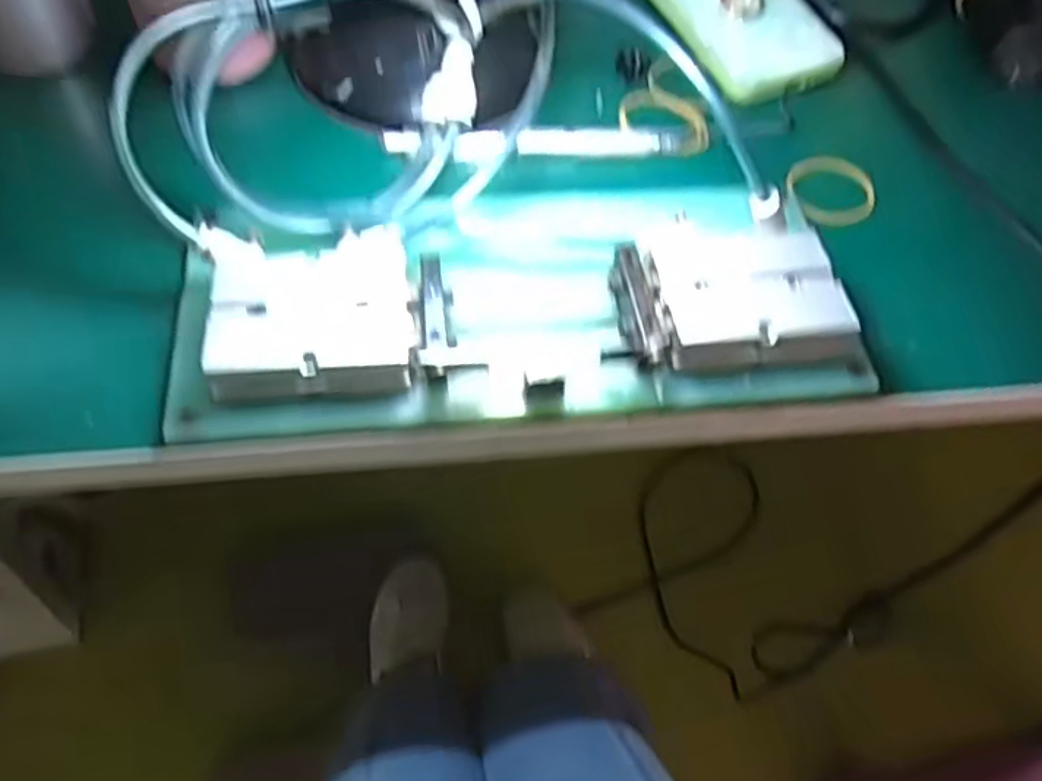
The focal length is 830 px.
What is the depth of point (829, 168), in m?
0.412
